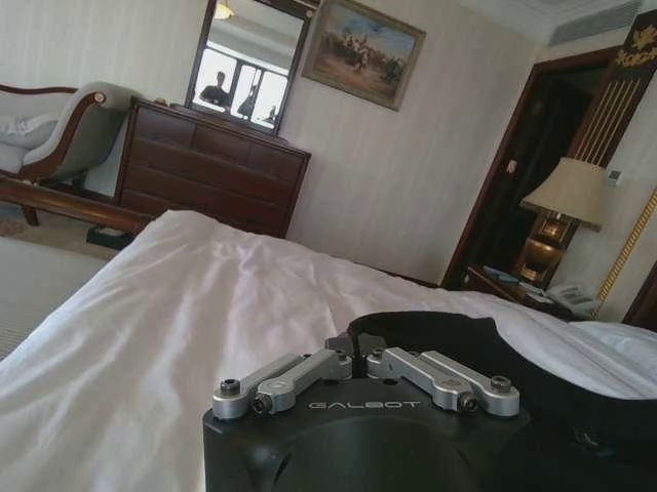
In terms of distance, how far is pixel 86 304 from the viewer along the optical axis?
631mm

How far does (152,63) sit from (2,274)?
2.38 meters

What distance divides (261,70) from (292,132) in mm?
493

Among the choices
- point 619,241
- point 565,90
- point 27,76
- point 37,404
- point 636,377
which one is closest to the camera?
point 37,404

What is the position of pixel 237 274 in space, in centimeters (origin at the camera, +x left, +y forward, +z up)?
(22.6, 98.4, -5.5)

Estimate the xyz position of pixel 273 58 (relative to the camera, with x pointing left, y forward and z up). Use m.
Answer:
(0.417, 2.925, 1.399)

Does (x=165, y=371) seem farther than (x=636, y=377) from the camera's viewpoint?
No

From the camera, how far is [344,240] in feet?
11.41

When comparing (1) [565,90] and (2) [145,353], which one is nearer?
(2) [145,353]

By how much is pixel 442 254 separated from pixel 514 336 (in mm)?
2492

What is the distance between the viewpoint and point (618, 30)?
252.8 centimetres

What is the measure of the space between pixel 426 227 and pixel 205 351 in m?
3.12

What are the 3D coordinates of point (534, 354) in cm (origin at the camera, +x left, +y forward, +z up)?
(-56.4, 112.0, -28.5)

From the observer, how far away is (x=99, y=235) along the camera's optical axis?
240.4cm

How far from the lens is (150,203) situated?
2.65 m

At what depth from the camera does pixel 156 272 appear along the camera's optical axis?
81.9 cm

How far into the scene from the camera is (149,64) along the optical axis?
2833 millimetres

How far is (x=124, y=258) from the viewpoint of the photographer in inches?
33.47

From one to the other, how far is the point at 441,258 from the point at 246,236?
2689 millimetres

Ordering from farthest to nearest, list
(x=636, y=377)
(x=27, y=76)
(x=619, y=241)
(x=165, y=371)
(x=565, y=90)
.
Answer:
(x=565, y=90), (x=27, y=76), (x=619, y=241), (x=636, y=377), (x=165, y=371)

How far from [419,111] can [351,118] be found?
557mm

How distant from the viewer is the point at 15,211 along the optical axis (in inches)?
94.98

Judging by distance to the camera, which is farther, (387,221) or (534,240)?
(387,221)
